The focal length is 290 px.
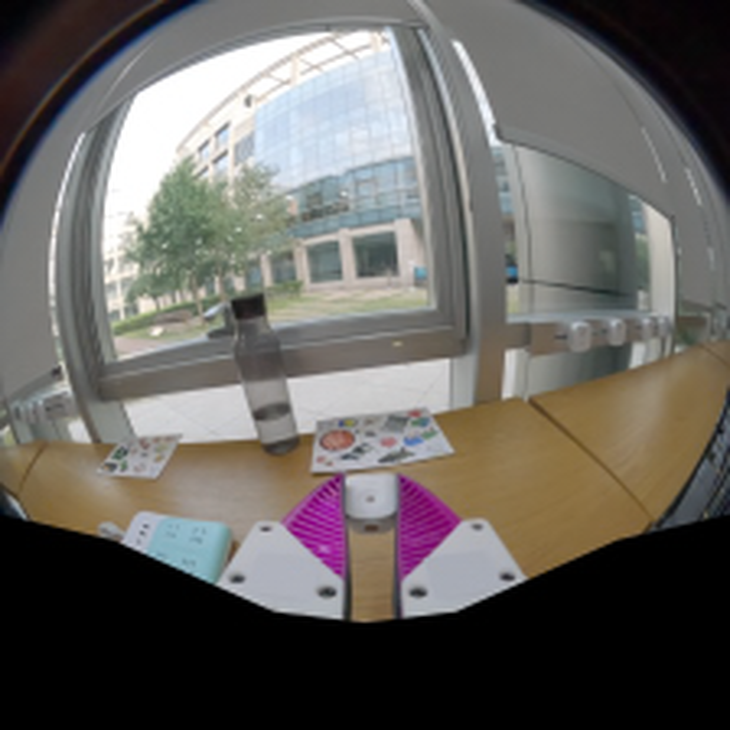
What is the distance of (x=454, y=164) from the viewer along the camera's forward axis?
0.423 m

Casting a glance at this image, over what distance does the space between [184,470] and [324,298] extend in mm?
422

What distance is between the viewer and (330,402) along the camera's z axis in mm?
1187

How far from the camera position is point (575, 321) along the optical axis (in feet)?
1.775

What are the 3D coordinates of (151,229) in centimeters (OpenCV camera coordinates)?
(-48.7, -30.6, 44.9)

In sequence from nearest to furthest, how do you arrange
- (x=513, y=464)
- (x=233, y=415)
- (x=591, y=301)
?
(x=513, y=464), (x=591, y=301), (x=233, y=415)

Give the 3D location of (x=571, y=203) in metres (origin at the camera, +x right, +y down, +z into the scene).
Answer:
(0.906, -0.704, 0.833)

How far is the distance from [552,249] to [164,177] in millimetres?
1571

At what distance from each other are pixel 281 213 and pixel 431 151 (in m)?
0.324

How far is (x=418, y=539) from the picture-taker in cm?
9.1

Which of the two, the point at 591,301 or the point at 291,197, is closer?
the point at 291,197

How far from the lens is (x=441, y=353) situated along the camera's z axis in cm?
54.9

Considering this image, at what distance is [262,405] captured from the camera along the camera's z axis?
0.411 m

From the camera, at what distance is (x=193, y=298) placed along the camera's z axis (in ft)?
1.712

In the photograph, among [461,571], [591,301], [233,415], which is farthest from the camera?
[233,415]

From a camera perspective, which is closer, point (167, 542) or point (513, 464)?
point (167, 542)

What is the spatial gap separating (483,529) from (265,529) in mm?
83

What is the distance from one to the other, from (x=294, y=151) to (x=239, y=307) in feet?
1.182

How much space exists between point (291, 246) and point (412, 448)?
432 millimetres

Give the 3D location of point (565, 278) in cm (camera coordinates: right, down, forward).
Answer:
(98.7, -42.3, 110.4)

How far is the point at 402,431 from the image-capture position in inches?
18.30

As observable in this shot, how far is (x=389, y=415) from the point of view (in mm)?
518
